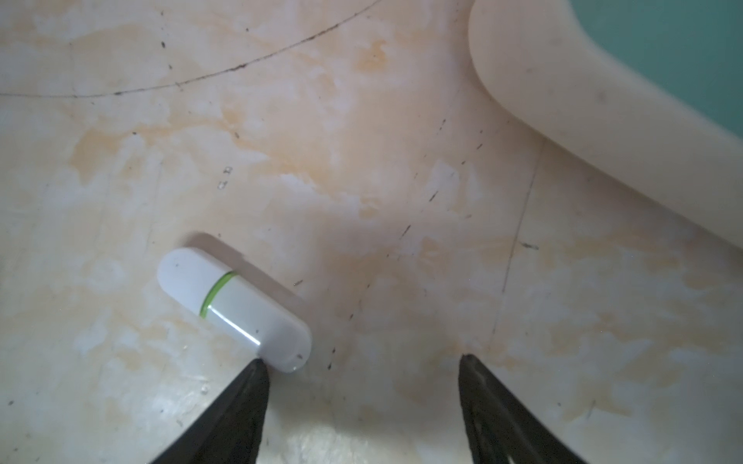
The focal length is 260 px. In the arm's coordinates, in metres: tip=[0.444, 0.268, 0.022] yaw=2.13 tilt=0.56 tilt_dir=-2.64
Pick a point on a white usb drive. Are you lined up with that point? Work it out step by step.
White usb drive: pixel (233, 309)
Where the gripper would land: (364, 368)
Offset right in the picture ≈ -0.047 m
Offset up in the picture ≈ 0.021 m
Picture right, in the arm's axes = (cos(yaw), sin(yaw)) = (cos(2.13), sin(2.13)) = (-0.531, 0.848)
Picture up, in the arm's axes = (-sin(yaw), cos(yaw)) = (-0.848, -0.531)
Move = offset right * picture right + offset up * picture up = -0.047 * (-0.531, 0.848) + 0.021 * (-0.848, -0.531) = (0.007, -0.051) m
Target = tip + move = (0.444, 0.268) + (0.007, -0.051) = (0.451, 0.217) m
Length of the move = sqrt(0.007^2 + (-0.051)^2) = 0.051 m
Lined up (within 0.02 m)? 0.051 >= 0.02, so no
